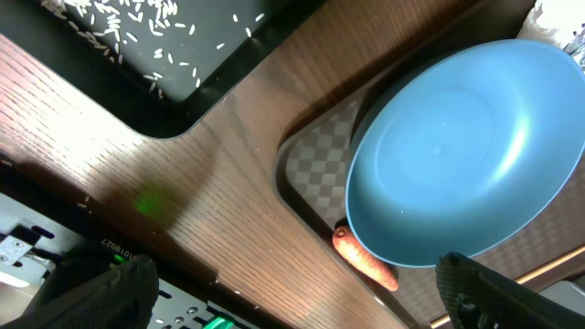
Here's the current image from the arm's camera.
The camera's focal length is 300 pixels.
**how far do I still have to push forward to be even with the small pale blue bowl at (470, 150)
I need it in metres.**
Roughly 0.181 metres.

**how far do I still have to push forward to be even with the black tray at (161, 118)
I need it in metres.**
Roughly 0.121 metres.

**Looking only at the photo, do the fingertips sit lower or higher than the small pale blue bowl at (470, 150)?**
In the photo, the fingertips appear lower than the small pale blue bowl at (470, 150).

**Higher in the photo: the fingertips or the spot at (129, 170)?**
The spot at (129, 170) is higher in the photo.

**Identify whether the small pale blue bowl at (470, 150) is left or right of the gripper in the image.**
Pretty sure it's right.

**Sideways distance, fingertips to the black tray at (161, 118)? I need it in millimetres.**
89 millimetres to the left, approximately.

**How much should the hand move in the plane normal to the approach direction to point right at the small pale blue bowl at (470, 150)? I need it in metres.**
Move 0.163 metres to the right and 0.035 metres down.

